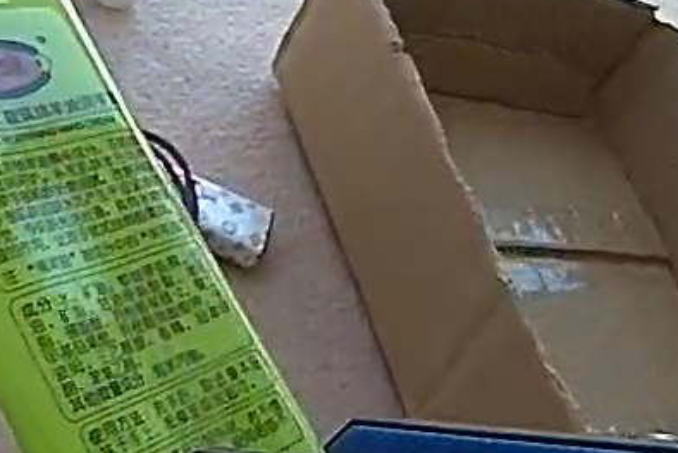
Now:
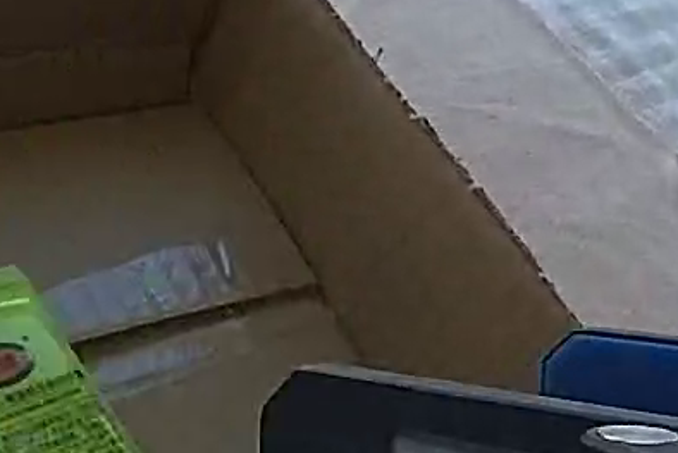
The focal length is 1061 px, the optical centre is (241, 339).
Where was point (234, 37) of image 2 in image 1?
[631, 82]
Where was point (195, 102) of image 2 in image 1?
[590, 119]
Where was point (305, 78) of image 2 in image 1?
out of view
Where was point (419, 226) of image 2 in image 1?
out of view
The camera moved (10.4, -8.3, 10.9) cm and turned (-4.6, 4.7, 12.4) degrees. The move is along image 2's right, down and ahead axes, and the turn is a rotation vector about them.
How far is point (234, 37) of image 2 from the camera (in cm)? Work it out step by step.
In image 1: (631, 82)
Lens distortion: too large to triangulate
Depth ≈ 31.5 cm
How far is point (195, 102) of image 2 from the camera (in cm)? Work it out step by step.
In image 1: (590, 119)
Lens distortion: too large to triangulate
Depth ≈ 33.6 cm
